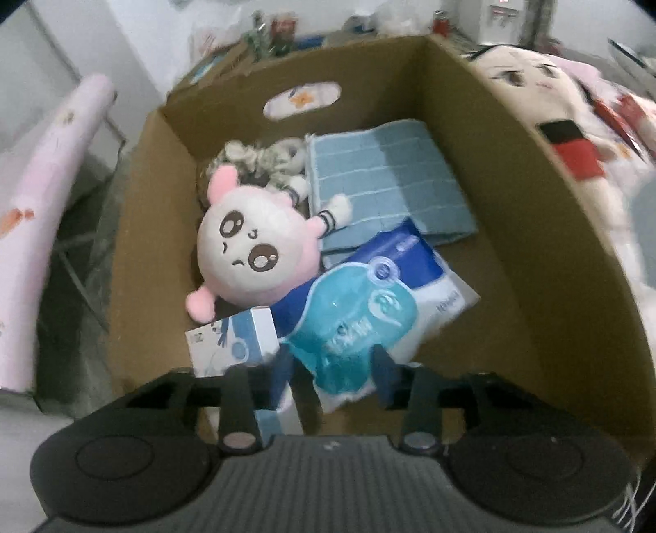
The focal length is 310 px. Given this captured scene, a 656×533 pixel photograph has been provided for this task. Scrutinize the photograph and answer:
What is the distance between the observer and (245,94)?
0.775 feet

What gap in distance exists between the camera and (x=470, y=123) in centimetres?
20.0

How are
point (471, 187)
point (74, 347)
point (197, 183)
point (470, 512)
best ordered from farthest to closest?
point (74, 347) > point (197, 183) > point (471, 187) > point (470, 512)

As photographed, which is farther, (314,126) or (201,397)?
(314,126)

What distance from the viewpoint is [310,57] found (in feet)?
0.72

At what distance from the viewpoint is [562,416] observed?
0.06m

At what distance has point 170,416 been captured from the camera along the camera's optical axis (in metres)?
0.06

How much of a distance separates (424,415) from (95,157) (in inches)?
54.08

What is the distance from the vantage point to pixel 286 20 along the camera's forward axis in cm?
108.4

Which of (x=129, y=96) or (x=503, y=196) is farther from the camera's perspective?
(x=129, y=96)

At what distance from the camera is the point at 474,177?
0.22 meters

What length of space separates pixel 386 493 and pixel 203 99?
301 mm

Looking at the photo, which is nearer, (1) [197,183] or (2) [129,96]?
(1) [197,183]

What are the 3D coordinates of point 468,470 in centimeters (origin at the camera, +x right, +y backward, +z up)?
(2.8, -4.7, -3.8)

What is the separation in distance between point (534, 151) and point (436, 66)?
13.1 cm

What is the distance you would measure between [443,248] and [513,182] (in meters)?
0.08

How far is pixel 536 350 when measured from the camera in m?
0.19

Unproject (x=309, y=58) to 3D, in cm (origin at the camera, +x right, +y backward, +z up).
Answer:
(-1.8, -22.0, 19.9)

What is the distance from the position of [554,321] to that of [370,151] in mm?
220

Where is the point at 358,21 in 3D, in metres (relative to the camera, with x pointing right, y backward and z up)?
(0.150, -1.136, 1.318)

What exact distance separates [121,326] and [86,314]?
0.97 meters

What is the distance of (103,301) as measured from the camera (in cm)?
78.9

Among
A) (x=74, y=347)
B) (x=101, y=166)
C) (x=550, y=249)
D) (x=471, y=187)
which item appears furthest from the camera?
(x=101, y=166)
